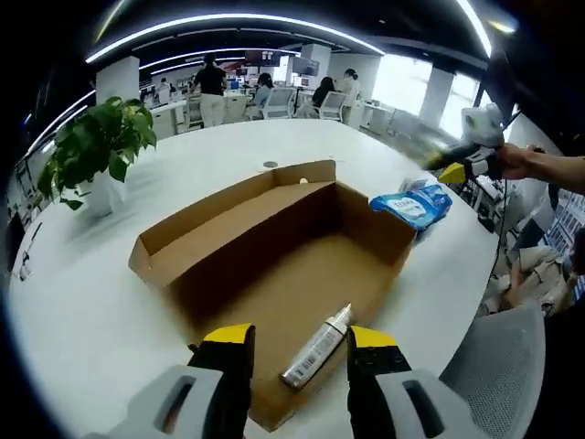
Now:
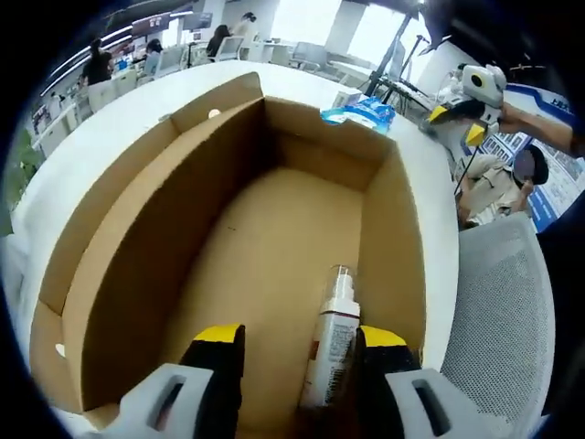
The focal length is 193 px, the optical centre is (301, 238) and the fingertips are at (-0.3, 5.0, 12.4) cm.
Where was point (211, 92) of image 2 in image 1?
[303, 165]
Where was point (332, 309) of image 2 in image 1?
[330, 323]
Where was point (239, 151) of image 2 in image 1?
[312, 215]
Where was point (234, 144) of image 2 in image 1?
[310, 210]
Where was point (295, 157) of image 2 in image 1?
[350, 228]
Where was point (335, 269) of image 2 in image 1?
[344, 306]
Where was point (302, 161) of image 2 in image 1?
[353, 232]
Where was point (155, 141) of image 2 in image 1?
[259, 185]
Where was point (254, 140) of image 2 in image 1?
[324, 209]
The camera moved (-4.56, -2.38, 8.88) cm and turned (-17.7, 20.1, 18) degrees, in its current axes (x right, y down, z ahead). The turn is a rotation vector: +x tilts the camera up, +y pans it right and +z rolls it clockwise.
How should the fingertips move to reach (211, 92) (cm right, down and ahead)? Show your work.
In image 1: (303, 165)
Lens distortion: too large to triangulate
Depth by eye ≈ 16.4 cm
Right of the camera ≈ -10.8 cm
Down from the camera ≈ -17.5 cm
Offset = (right, down, depth) - fingertips = (-10.8, -17.5, 16.4) - (-0.3, 5.0, 12.4) = (-10.5, -22.5, 4.0) cm
Would the fingertips close on that exact spot? no
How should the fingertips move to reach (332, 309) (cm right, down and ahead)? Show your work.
In image 1: (330, 323)
Lens distortion: too large to triangulate
Depth by eye ≈ 13.0 cm
Right of the camera ≈ 2.2 cm
Down from the camera ≈ 5.1 cm
Offset = (right, down, depth) - fingertips = (2.2, 5.1, 13.0) - (-0.3, 5.0, 12.4) = (2.5, 0.1, 0.6) cm
Would the fingertips close on that exact spot? maybe
